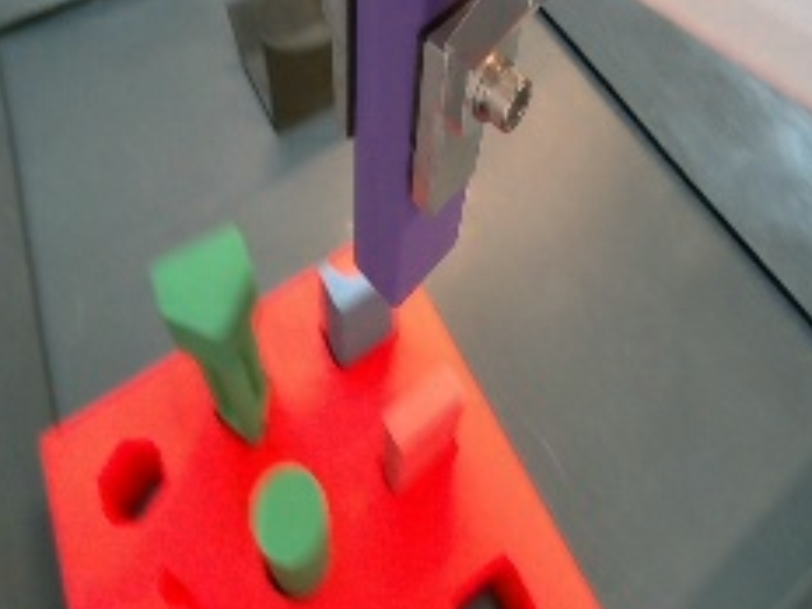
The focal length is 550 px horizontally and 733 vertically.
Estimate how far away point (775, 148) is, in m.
0.41
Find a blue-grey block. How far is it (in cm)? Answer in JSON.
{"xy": [358, 320], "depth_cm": 30.3}
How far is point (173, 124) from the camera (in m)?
0.48
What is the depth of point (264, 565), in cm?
27.9
